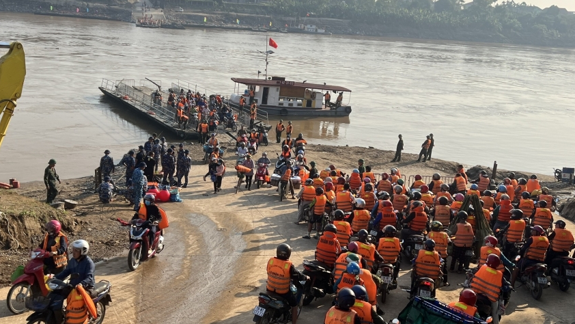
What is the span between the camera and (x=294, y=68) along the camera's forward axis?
78103 millimetres

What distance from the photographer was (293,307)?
950 cm

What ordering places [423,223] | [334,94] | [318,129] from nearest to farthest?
[423,223], [318,129], [334,94]

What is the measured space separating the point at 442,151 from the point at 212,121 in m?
14.2

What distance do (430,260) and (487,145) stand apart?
31.2 m

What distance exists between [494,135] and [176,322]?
37931 mm

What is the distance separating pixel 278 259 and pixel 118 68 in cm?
5555

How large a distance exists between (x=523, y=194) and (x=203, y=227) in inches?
330

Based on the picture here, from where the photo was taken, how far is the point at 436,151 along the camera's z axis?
37128mm

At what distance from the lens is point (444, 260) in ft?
41.1

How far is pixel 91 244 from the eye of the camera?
13770 millimetres

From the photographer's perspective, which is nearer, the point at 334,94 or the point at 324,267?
the point at 324,267

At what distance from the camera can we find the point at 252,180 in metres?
21.1

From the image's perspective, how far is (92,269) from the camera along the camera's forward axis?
8662mm

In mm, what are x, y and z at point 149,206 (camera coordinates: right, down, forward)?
(-2704, 862, 12572)

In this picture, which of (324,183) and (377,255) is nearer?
(377,255)

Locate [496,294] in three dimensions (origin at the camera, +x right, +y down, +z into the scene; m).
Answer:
(2.99, 1.90, 9.59)

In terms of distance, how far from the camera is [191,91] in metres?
45.2

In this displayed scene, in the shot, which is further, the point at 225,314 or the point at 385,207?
the point at 385,207

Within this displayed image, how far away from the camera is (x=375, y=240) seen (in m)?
14.2

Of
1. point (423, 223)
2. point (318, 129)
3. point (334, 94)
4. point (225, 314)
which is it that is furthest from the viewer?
point (334, 94)

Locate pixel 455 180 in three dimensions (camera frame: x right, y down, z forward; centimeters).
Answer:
(488, 53, 1944)

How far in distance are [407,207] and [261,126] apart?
18.3m
